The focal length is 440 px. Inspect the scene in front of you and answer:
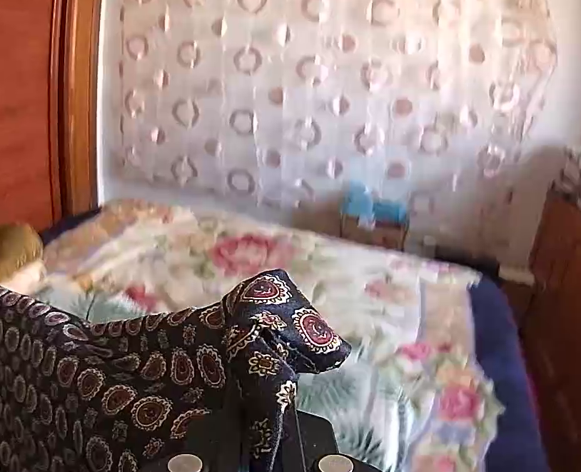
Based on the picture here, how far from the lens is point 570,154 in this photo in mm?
1721

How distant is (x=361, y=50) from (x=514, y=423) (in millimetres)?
1711

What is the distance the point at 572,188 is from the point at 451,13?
3.142 ft

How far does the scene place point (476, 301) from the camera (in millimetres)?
1332

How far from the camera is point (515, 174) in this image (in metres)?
1.937

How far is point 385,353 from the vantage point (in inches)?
40.36

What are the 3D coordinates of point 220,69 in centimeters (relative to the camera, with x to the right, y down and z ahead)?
(-34.0, -84.7, 213.9)

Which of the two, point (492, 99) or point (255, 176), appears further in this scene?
point (255, 176)

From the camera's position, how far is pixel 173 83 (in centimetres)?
221.5

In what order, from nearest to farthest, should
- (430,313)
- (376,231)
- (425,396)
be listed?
(425,396)
(430,313)
(376,231)

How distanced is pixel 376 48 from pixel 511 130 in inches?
28.87

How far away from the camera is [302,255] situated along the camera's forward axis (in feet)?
4.827

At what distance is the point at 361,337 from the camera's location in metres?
1.084

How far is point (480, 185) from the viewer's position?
2001mm

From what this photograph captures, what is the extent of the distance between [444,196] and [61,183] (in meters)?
1.684

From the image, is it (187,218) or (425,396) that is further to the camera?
(187,218)

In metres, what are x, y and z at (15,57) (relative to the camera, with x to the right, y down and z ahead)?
(-0.843, -0.579, 1.123)

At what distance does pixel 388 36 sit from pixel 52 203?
1.612 meters

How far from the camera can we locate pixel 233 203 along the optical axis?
2.351 m

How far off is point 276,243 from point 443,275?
0.590 meters

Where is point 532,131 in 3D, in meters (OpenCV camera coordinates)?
(1.144, -0.509, 1.848)

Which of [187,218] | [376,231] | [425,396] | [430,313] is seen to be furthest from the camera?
[376,231]

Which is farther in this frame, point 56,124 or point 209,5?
point 209,5
